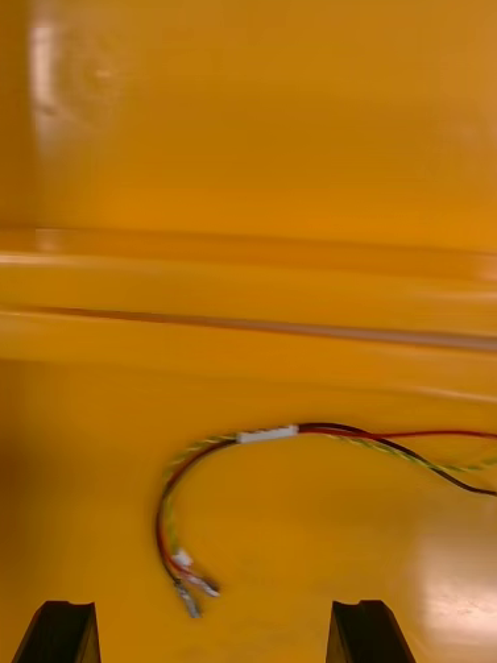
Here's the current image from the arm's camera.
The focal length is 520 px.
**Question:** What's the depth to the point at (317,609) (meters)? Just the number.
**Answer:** 0.238

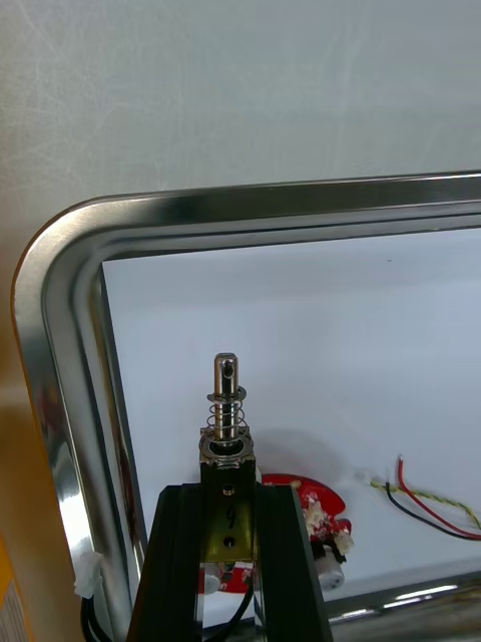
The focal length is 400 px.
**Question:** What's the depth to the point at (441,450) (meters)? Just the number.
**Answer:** 0.214

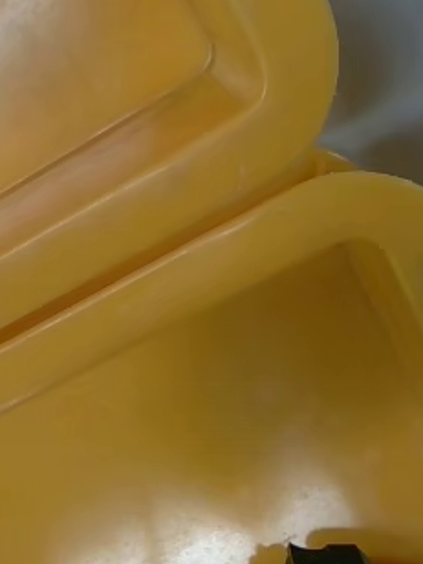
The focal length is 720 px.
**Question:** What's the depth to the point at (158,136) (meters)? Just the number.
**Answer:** 0.168

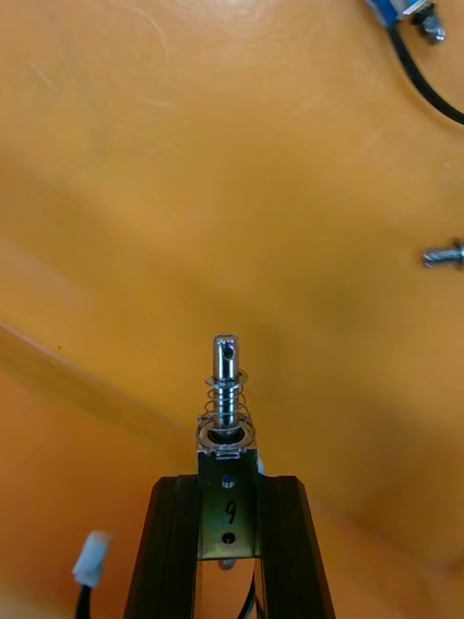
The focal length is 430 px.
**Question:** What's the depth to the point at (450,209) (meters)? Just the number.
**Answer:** 0.123

